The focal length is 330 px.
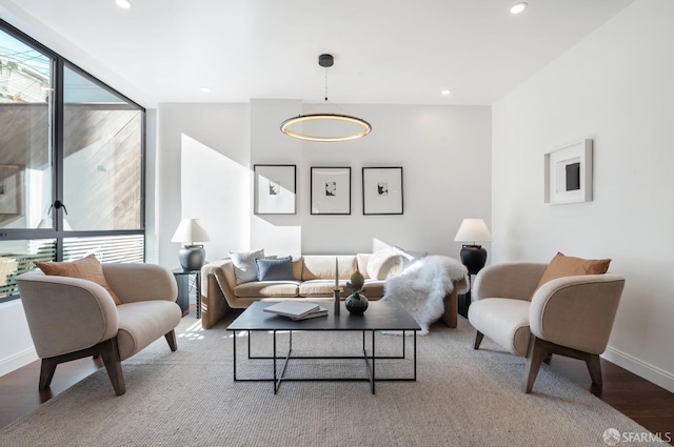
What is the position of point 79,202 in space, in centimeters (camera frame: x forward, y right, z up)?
(325, -257, 21)

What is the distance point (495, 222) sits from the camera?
172 inches

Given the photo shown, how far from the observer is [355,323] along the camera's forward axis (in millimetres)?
2090

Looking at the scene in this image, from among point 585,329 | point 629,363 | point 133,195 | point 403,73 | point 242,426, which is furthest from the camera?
point 133,195

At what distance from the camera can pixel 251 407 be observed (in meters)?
1.84

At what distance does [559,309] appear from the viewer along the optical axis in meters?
1.93

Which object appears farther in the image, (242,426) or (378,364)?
(378,364)

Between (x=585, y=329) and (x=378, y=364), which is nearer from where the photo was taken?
(x=585, y=329)

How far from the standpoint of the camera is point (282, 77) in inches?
140

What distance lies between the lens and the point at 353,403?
73.9 inches

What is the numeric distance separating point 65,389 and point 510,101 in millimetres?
5009

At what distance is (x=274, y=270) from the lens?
3.63 meters

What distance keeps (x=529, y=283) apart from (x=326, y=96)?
3056 millimetres

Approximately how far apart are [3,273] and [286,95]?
125 inches

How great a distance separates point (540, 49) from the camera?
9.86 feet

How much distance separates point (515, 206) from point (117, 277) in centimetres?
415

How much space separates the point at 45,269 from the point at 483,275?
10.5 feet

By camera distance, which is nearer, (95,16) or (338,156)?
(95,16)

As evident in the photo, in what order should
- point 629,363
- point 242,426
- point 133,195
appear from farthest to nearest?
point 133,195 → point 629,363 → point 242,426

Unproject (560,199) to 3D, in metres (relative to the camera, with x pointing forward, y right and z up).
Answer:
(3.10, 2.13, 0.23)

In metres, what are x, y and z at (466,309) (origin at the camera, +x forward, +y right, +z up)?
(3.73, 1.48, -0.99)

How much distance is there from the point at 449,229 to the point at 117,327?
3813 millimetres

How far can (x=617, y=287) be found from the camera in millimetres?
1945
